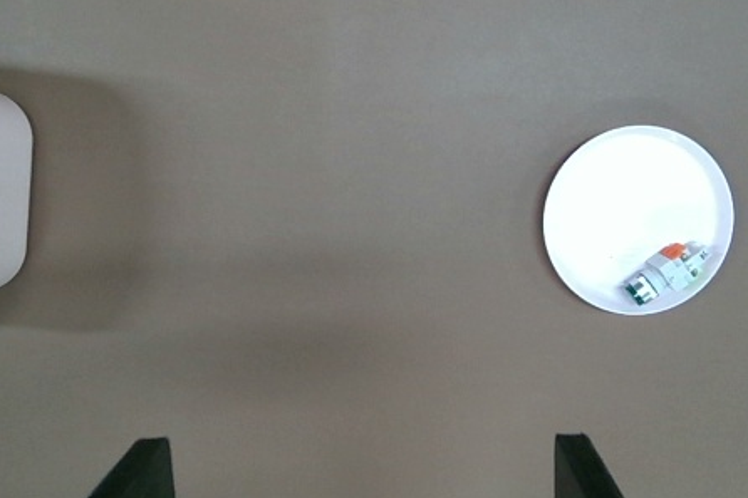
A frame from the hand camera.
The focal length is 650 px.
Could you tell me whether the plate would fit into a gap 130 mm wide? Return JSON. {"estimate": false}
